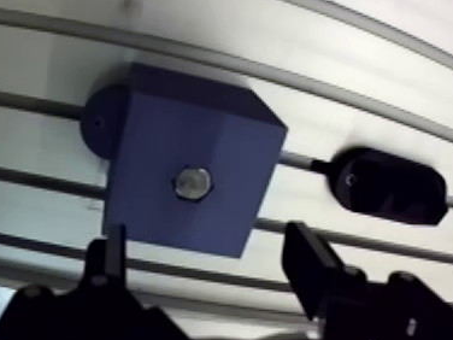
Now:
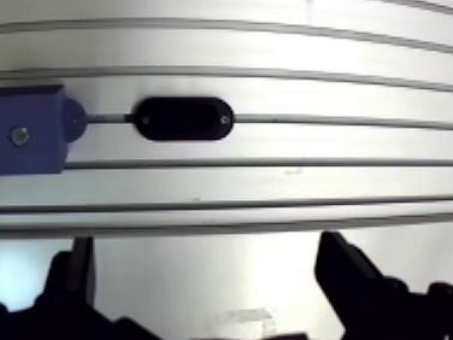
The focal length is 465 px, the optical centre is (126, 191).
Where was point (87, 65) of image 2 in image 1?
[295, 70]
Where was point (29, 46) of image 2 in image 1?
[213, 8]
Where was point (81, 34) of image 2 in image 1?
[302, 17]
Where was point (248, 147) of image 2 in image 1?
[434, 237]
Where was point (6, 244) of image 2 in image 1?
hidden
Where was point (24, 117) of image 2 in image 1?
[210, 152]
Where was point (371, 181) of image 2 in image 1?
out of view
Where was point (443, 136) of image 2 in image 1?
out of view
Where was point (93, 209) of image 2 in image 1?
[222, 278]
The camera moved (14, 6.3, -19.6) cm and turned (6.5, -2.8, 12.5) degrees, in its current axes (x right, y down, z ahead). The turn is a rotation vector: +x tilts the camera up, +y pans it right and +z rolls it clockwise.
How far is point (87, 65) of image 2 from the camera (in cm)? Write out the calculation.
In image 1: (295, 70)
Lens distortion: too large to triangulate
Depth ≈ 45.9 cm
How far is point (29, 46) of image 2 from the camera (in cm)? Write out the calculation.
In image 1: (213, 8)
Lens distortion: too large to triangulate
Depth ≈ 45.1 cm
